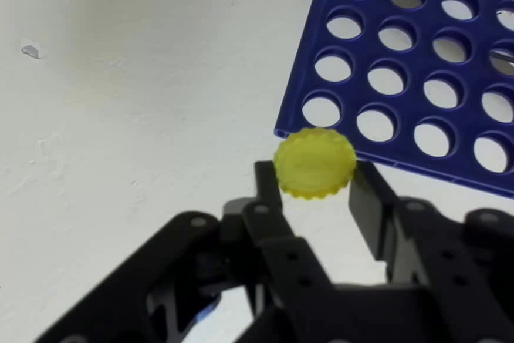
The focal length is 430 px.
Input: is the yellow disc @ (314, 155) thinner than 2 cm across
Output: No
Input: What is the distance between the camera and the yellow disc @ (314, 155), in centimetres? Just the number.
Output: 15.7
